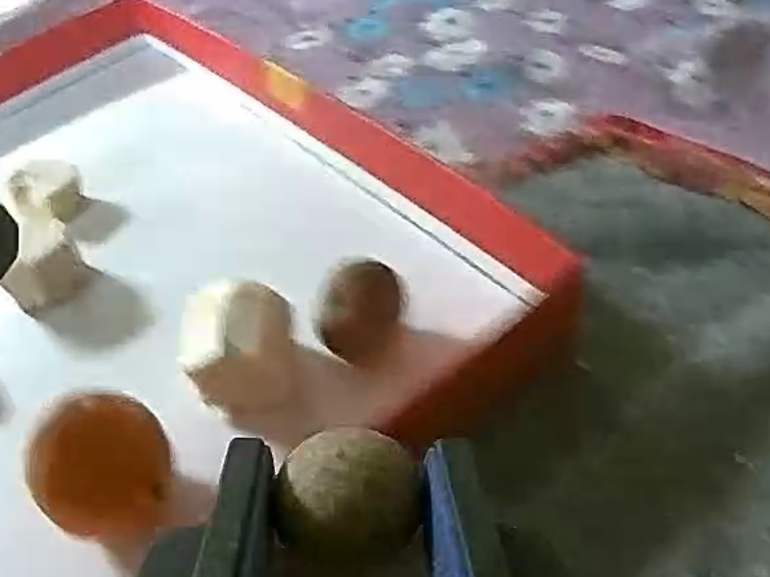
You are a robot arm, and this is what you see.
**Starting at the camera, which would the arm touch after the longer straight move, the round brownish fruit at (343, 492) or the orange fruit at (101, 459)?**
The orange fruit

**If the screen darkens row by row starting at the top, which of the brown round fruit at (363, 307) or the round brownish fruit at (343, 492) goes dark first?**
The brown round fruit

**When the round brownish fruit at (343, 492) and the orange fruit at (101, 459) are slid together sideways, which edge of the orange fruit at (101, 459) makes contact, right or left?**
Right

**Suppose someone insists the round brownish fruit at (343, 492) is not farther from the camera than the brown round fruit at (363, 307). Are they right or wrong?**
Right

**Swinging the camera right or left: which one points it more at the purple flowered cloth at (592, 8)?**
Right

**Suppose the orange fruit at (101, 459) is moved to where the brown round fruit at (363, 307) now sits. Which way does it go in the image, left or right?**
Right

